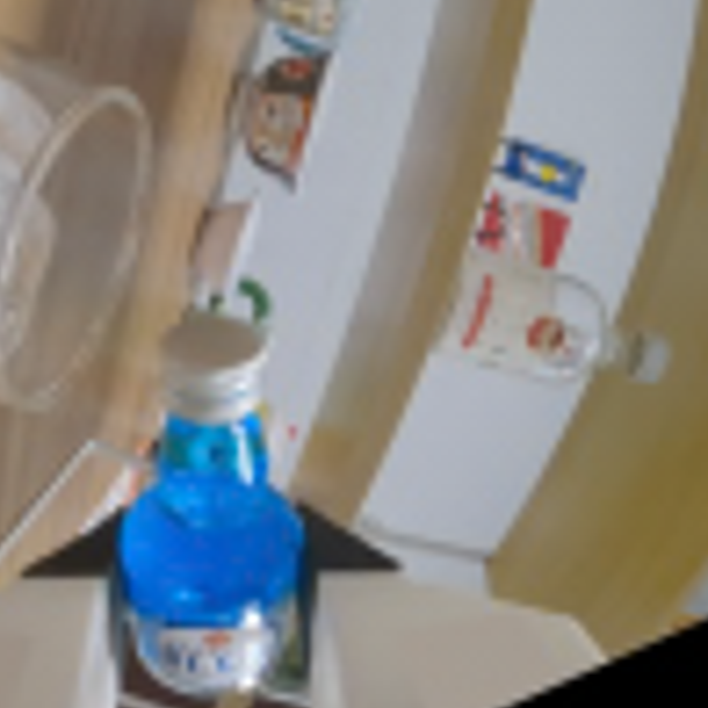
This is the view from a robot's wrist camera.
**Question:** In this picture, how far from the camera is point (437, 270)? Roughly is fine. Answer in a sentence.
**Answer:** The camera sees point (437, 270) at a depth of 18 cm.

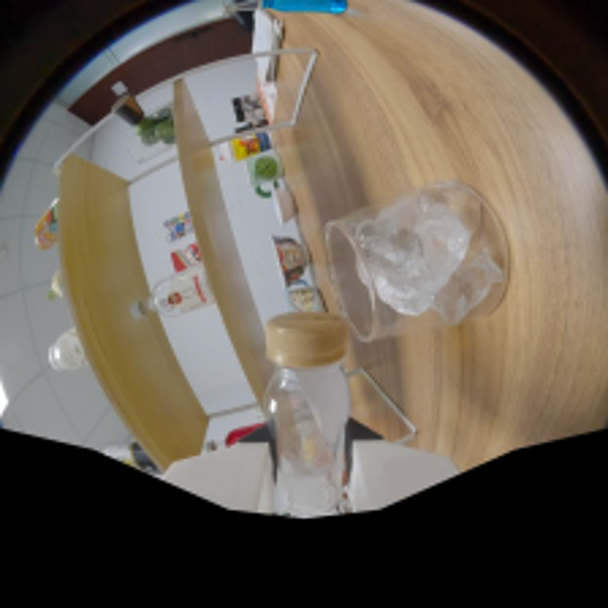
**Question:** In this picture, how far from the camera is point (416, 354)? Roughly is fine. Answer in a sentence.
**Answer:** The camera sees point (416, 354) at a depth of 22 cm.

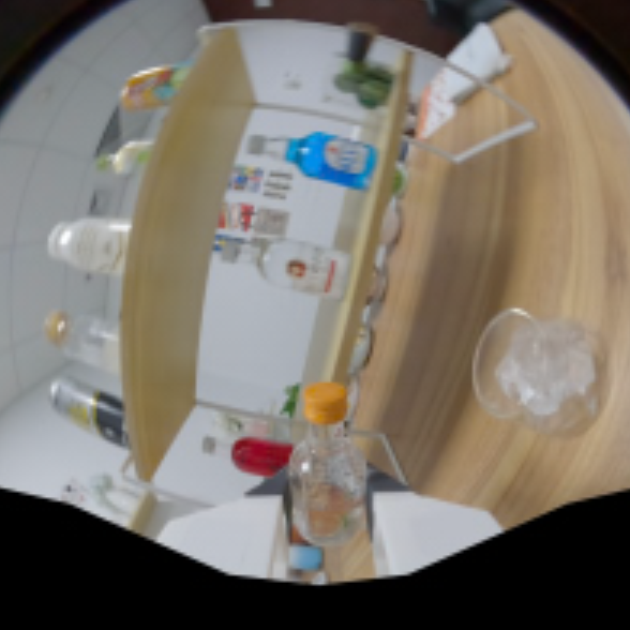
**Question:** In this picture, how far from the camera is the labelled bottle at (300, 265)? Roughly is fine. Answer in a sentence.
**Answer:** The camera sees the labelled bottle at (300, 265) at a depth of 20 cm.

